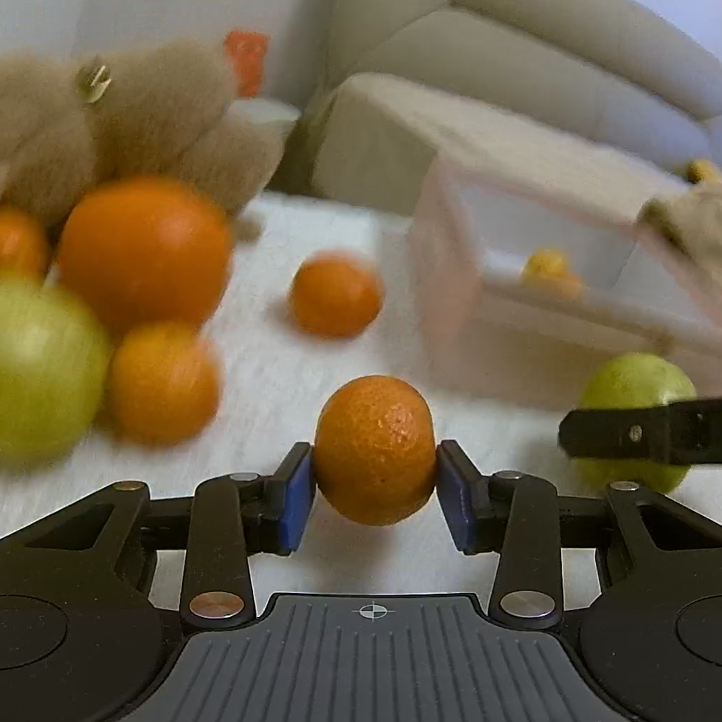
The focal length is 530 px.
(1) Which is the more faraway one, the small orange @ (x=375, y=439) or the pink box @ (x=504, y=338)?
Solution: When the small orange @ (x=375, y=439) and the pink box @ (x=504, y=338) are compared by camera distance, the farther is the pink box.
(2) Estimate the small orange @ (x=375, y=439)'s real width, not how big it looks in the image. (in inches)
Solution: The real width of the small orange @ (x=375, y=439) is roughly 1.3 inches.
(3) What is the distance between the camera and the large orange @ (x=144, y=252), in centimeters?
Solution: In camera coordinates, the large orange @ (x=144, y=252) has a depth of 19.1 centimeters.
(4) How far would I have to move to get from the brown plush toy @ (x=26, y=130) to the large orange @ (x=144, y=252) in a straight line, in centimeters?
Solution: The distance of the brown plush toy @ (x=26, y=130) from the large orange @ (x=144, y=252) is about 9.4 centimeters.
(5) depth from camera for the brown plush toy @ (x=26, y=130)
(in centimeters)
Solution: The camera sees the brown plush toy @ (x=26, y=130) at a depth of 19.3 centimeters.
